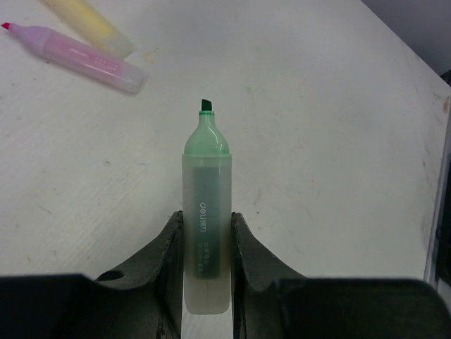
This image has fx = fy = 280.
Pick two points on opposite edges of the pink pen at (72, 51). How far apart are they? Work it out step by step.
True size ≈ 2.2 cm
Opposite edges: (66, 66), (77, 41)
Size in the image = √((77 − 66)² + (66 − 41)²) = 27 px
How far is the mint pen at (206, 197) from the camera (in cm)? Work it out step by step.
True size ≈ 10.1 cm
Opposite edges: (206, 100), (206, 313)
Size in the image = 313 − 100 = 213 px
Distance from the camera = focal length × true size ÷ size in the image = 280 × 10.1 ÷ 213 = 13.3 cm
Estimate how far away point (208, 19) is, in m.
0.294
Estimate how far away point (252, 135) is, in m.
0.270
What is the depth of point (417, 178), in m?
0.355
